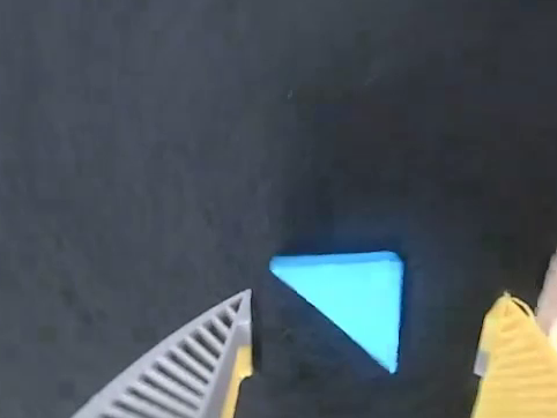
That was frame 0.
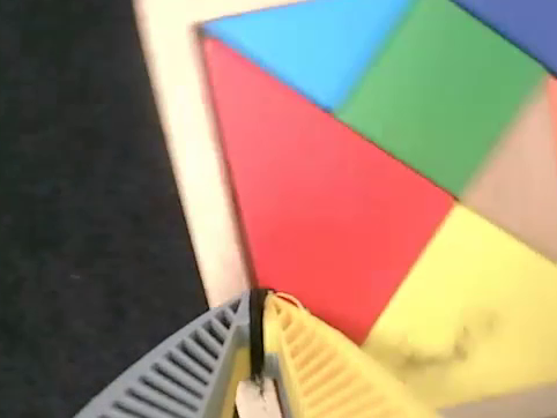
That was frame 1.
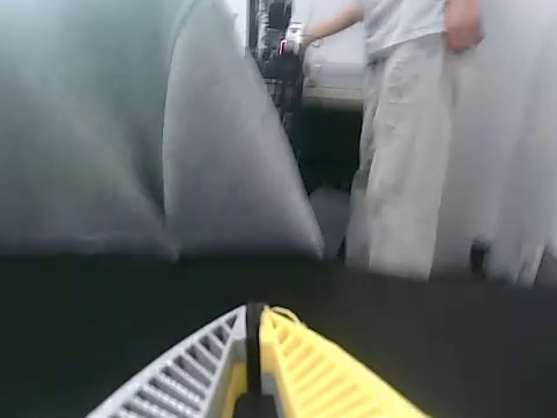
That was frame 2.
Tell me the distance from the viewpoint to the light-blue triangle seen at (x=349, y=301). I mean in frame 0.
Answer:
5.2 inches
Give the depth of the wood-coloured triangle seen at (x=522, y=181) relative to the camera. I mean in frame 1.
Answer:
4.9 inches
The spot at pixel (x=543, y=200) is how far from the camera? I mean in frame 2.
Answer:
51.2 inches
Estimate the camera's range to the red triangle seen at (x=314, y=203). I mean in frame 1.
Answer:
4.8 inches
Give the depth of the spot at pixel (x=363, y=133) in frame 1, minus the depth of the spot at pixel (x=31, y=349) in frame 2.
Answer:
-9.4 inches
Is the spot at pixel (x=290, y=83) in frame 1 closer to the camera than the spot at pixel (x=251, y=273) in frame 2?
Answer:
Yes
